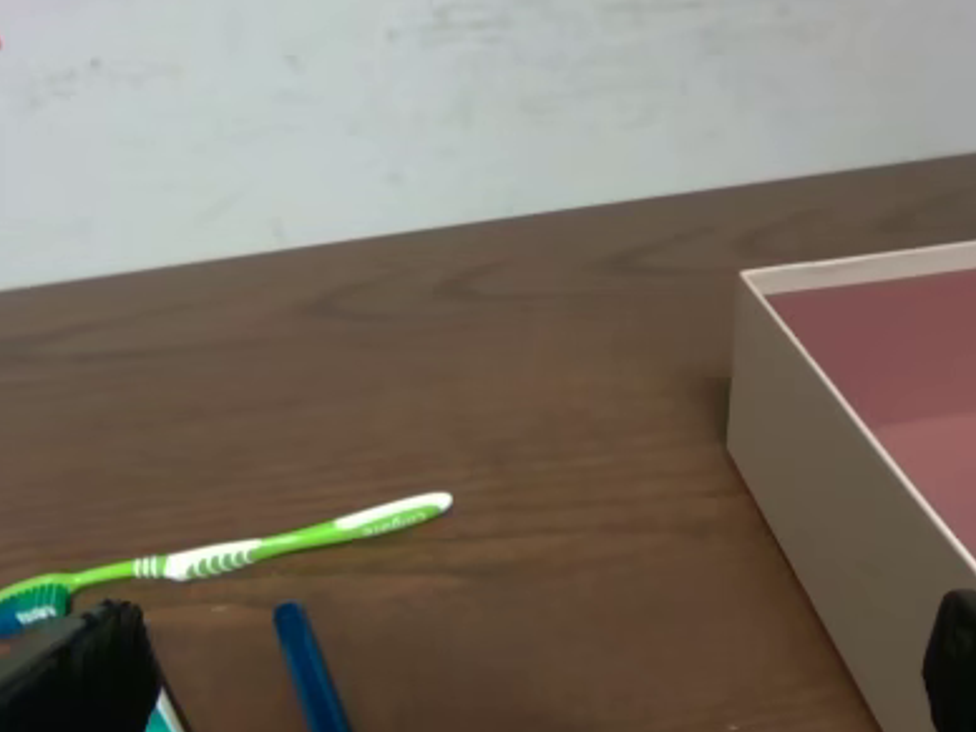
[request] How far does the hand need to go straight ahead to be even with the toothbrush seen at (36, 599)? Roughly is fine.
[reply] About 17 cm, forward only.
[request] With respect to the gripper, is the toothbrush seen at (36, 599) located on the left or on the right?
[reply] Going by the photo, left.
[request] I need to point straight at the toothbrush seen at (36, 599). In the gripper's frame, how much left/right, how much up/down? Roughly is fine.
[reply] Move 19 cm to the left and 15 cm down.
